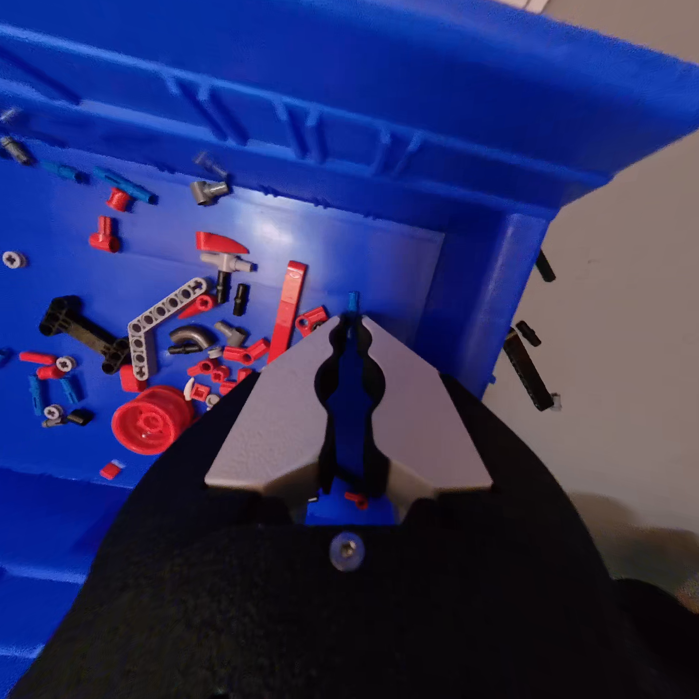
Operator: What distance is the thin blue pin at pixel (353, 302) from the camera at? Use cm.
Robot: ~14.6 centimetres
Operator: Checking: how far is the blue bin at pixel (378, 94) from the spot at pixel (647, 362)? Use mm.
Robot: ~203 millimetres
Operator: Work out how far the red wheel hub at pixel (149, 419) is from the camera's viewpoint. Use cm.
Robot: ~15.8 centimetres
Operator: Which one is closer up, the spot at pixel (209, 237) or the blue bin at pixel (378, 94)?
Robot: the blue bin at pixel (378, 94)
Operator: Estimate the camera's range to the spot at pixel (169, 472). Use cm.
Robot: ~6.7 centimetres
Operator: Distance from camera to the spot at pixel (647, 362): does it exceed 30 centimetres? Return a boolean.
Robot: false
